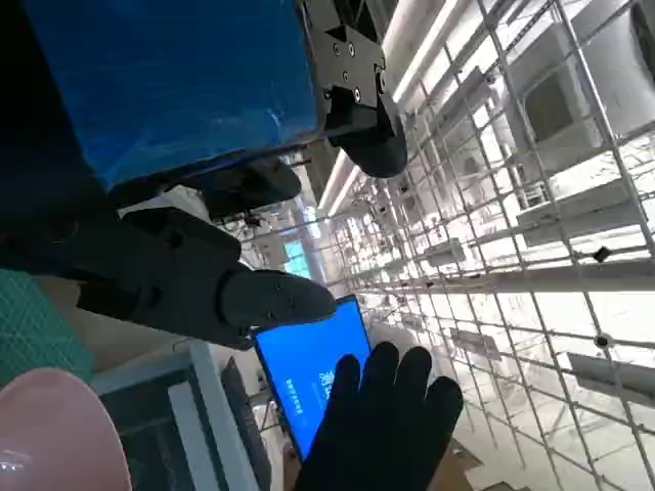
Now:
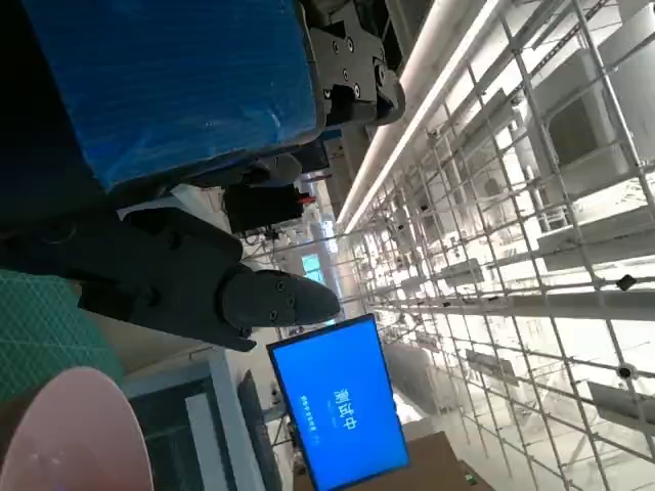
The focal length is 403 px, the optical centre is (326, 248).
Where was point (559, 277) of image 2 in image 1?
[538, 253]
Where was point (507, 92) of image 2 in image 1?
[483, 70]
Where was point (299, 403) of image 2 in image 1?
[284, 387]
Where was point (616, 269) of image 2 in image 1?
[592, 242]
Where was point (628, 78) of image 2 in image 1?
[601, 50]
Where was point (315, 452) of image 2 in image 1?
[304, 435]
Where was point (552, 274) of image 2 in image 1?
[531, 250]
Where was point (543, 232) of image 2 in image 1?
[522, 209]
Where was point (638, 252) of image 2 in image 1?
[613, 224]
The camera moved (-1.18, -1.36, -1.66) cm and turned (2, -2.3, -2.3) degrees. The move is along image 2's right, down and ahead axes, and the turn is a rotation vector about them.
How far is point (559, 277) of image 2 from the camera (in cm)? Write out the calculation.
In image 1: (538, 253)
Lens distortion: small
Corrected for the turn = (538, 253) rotated by (-2, 2.3, 2.3) degrees = (559, 276)
Parallax in y = 276 - 277 = -1 px, too small to triangulate
Estimated depth ~ 329.2 cm
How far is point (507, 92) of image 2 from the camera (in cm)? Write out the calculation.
In image 1: (483, 70)
Lens distortion: small
Corrected for the turn = (483, 70) rotated by (-2, 2.3, 2.3) degrees = (506, 90)
Parallax in y = 90 - 92 = -2 px, too small to triangulate
Estimated depth ~ 330.3 cm
